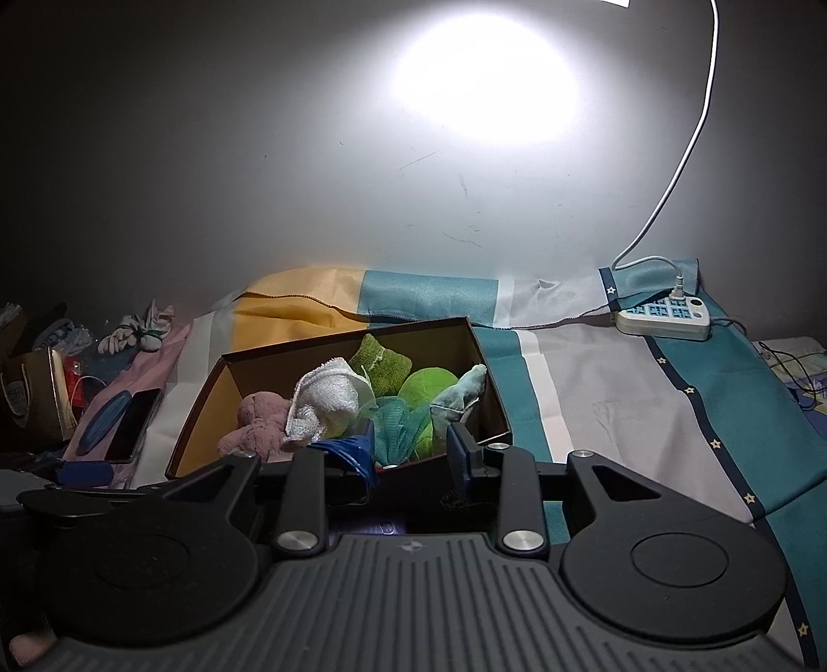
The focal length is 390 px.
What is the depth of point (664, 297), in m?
0.56
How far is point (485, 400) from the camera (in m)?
0.37
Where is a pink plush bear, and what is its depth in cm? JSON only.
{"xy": [262, 411], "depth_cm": 38.6}
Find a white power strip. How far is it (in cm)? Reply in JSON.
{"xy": [670, 318], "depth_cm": 51.8}
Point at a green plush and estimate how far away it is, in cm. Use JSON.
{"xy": [423, 383], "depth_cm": 42.5}
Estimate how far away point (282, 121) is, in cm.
56.2
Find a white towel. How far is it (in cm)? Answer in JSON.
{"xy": [328, 397], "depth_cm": 35.8}
